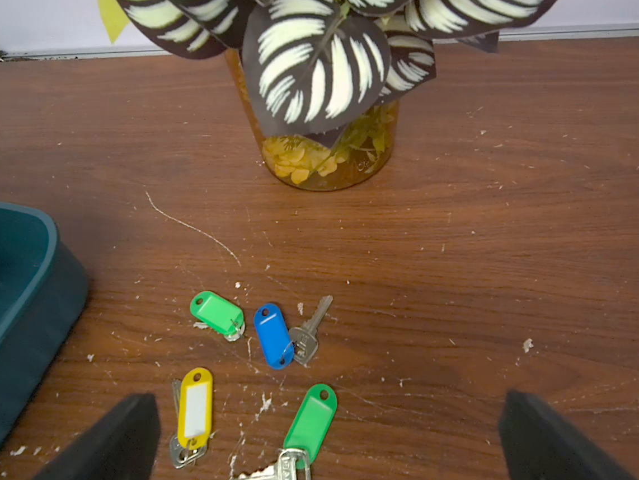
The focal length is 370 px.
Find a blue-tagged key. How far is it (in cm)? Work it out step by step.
Position in the image: (276, 344)
Opposite edges: (262, 306), (285, 366)
Apparent size = √((285 − 262)² + (366 − 306)²) = 64 px
Actual size ≈ 4.8 cm
Depth = focal length × actual size ÷ apparent size = 370 × 4.8 ÷ 64 = 27.8 cm
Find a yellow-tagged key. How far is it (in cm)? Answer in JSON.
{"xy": [194, 406], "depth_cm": 26.5}
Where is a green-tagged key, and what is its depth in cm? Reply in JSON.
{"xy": [314, 418], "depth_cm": 25.4}
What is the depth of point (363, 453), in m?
0.241
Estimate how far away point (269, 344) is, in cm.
28.6
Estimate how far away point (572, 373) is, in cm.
25.4
